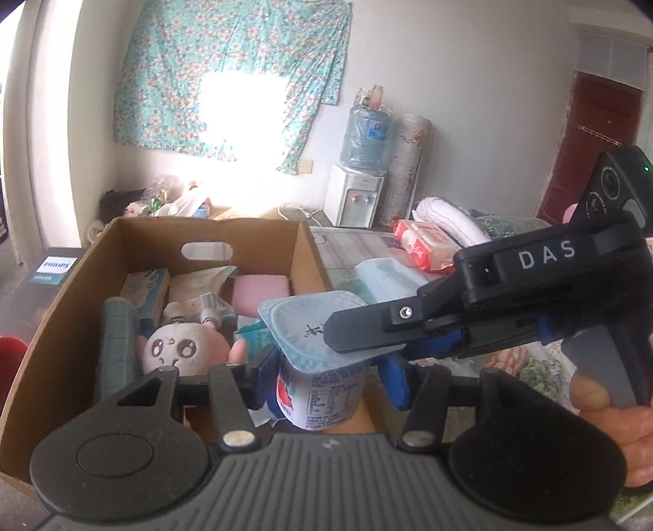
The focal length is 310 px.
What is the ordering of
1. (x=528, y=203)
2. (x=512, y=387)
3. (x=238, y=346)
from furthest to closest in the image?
(x=528, y=203)
(x=238, y=346)
(x=512, y=387)

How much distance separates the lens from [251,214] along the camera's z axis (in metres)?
1.846

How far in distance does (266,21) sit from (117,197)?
1.364m

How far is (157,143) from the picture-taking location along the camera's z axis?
1.494 m

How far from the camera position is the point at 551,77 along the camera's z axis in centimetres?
175.8

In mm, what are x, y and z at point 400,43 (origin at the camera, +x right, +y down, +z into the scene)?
(464, -1531, 1503)

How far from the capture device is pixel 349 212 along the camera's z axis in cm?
188.5

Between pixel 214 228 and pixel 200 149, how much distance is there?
1533 millimetres

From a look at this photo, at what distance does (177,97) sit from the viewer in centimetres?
137.7

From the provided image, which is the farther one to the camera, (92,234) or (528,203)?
(528,203)

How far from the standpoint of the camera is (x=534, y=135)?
2.089 m

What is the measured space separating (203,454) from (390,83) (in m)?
2.116

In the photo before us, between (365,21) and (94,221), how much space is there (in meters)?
2.008

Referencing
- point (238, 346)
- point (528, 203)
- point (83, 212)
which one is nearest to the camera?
point (238, 346)

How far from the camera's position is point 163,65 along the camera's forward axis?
1.234 metres

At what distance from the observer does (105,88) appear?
1083 millimetres

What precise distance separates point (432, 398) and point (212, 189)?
2.001 metres

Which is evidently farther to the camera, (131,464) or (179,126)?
(179,126)

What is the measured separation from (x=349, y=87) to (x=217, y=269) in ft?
5.640

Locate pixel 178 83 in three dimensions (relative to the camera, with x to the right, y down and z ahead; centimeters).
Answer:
(-87.8, -113.1, 133.3)

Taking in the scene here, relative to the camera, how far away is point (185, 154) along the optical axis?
5.324 ft

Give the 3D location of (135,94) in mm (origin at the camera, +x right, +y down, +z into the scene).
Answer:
(-1142, -1076, 1269)

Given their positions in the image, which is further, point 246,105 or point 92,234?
point 246,105
